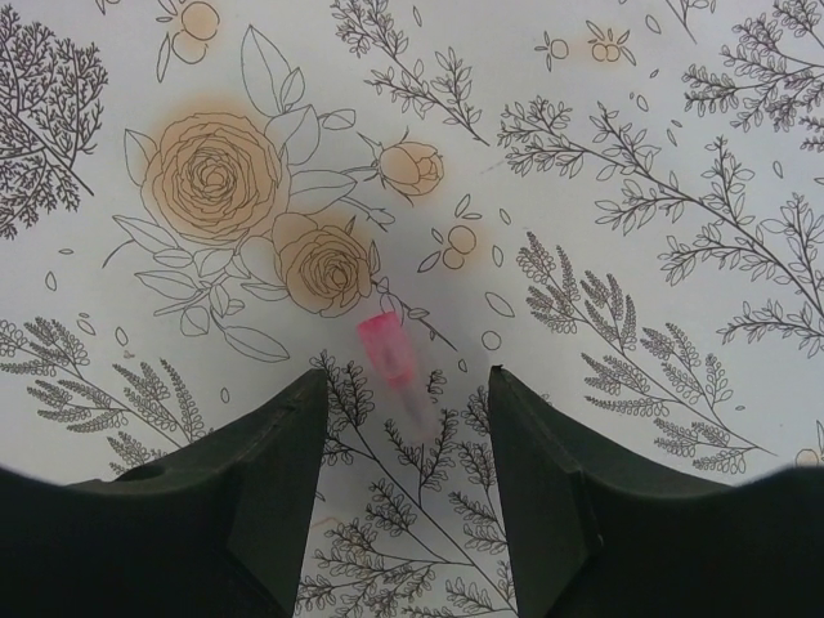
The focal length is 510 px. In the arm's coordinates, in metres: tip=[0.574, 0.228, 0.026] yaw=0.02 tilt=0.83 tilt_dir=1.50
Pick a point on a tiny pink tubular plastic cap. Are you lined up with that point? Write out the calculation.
Tiny pink tubular plastic cap: pixel (384, 340)
Where the gripper would land if lowered straight down: (406, 376)
Gap right in the image ≈ -0.006 m
Gap up in the image ≈ 0.011 m
Image right, in the arm's axes = (cos(yaw), sin(yaw)) = (cos(0.02), sin(0.02)) = (1.000, 0.020)
Image up, in the arm's axes = (-sin(yaw), cos(yaw)) = (-0.020, 1.000)
Move = gap right × image right + gap up × image up = -0.006 × (1.000, 0.020) + 0.011 × (-0.020, 1.000) = (-0.006, 0.011) m
Goal = tip + move = (0.574, 0.228) + (-0.006, 0.011) = (0.568, 0.239) m
Length of the move = √((-0.006)² + 0.011²) = 0.013 m
Lined up (within 0.02 m)? 0.013 < 0.02, so yes
